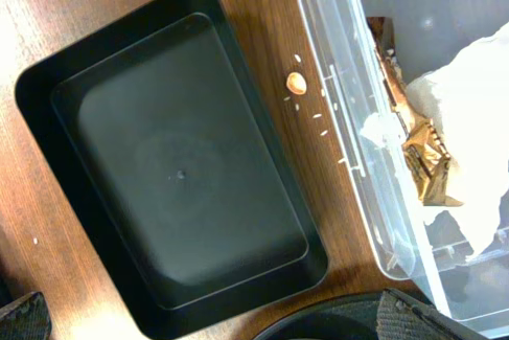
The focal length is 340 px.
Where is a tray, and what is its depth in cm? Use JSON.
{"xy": [144, 111], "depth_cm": 31.5}
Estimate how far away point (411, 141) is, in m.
0.273
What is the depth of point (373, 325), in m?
0.343
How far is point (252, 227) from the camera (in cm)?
33.2
